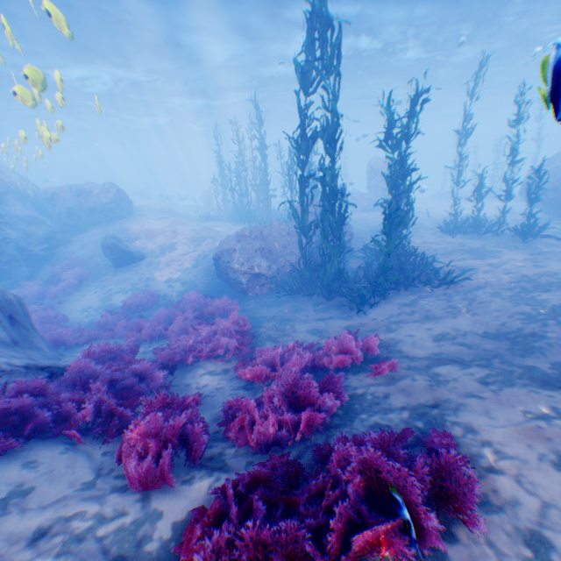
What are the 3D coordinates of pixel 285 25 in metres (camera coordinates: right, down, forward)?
(0.32, -17.04, 18.77)

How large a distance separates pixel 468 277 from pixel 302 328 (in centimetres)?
519

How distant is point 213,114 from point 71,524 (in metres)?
45.4

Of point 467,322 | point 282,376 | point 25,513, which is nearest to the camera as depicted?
point 25,513

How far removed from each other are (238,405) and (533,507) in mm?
3133

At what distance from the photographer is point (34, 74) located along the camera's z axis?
5922 millimetres

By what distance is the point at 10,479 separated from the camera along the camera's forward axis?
280 cm

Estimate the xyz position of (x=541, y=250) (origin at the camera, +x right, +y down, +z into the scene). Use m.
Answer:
(9.00, -1.04, 9.68)

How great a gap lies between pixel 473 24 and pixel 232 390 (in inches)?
1138

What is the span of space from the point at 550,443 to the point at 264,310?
7.53 metres

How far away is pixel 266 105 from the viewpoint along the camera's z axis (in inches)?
1439

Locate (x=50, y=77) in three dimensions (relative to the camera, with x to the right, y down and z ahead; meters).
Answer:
(-20.15, -17.77, 24.56)

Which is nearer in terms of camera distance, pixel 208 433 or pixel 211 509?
pixel 211 509

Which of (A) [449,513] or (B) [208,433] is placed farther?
(B) [208,433]

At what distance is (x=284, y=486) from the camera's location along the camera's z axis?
2.52 m

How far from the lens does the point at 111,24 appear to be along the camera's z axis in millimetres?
17578

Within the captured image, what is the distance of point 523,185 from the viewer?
61.1 ft

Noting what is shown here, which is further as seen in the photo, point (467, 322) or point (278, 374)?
point (467, 322)

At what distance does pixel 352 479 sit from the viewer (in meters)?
2.46

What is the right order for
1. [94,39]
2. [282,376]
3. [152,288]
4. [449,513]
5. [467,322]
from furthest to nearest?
1. [94,39]
2. [152,288]
3. [467,322]
4. [282,376]
5. [449,513]

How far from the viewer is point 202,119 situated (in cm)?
4181

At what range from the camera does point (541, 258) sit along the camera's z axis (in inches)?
347

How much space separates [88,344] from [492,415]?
418 inches
